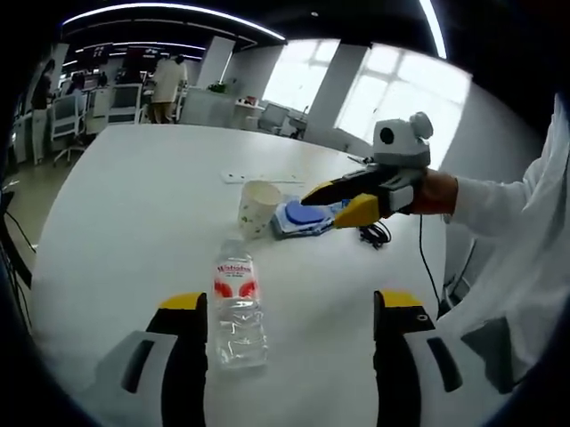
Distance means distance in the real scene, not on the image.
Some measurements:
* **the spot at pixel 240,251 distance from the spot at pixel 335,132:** 117.9 inches.
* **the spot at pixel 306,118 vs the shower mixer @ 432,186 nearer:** Not visible.
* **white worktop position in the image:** 134,205
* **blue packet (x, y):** 301,217
